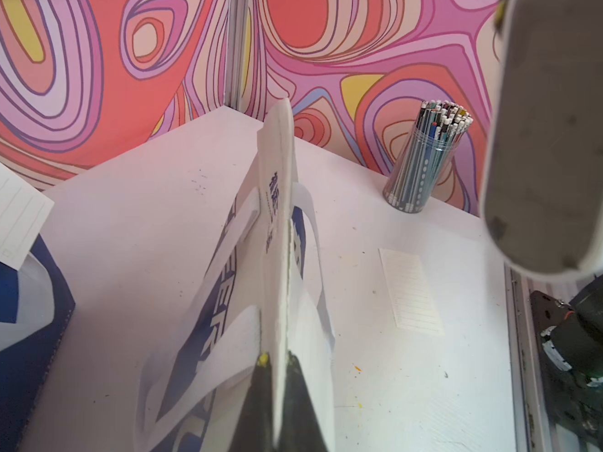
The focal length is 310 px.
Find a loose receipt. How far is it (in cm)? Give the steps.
Location: (410, 296)
Opposite edges: (399, 251), (421, 332)
Span in pixels = √((421 − 399)² + (332 − 251)²) = 84 px
Actual span ≈ 13.0 cm
Depth = focal length × actual span / span in pixels = 310 × 13.0 / 84 = 48.0 cm
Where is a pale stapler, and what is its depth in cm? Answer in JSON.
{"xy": [572, 95], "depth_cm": 5.8}
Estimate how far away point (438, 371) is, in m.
0.374
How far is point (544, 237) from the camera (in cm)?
6.6
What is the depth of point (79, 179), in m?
0.533
